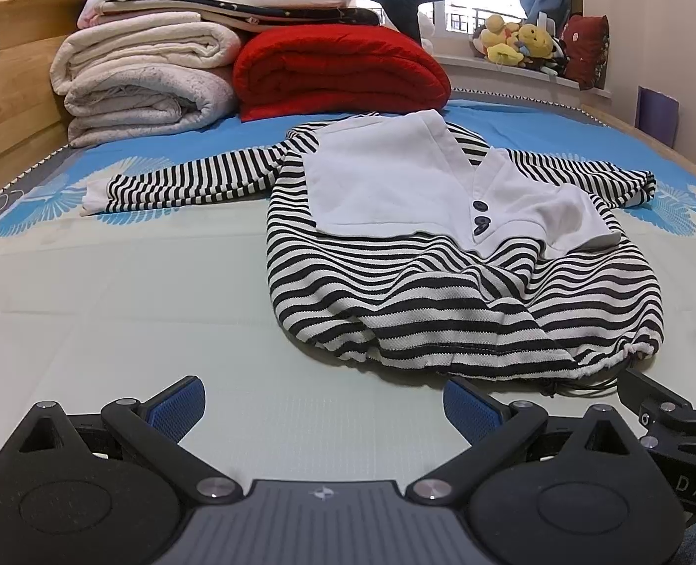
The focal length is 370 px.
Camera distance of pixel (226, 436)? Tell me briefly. The z-distance from the camera to pixel (226, 436) is 0.214 m.
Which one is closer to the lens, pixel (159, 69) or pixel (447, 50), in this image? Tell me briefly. In the depth comparison of pixel (159, 69) and pixel (447, 50), the closer one is pixel (159, 69).
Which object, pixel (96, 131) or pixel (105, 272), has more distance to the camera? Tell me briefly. Depth comparison of pixel (96, 131) and pixel (105, 272): the farther is pixel (96, 131).
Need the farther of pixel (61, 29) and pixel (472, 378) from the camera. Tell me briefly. In this photo, of pixel (61, 29) and pixel (472, 378), the more distant one is pixel (61, 29).
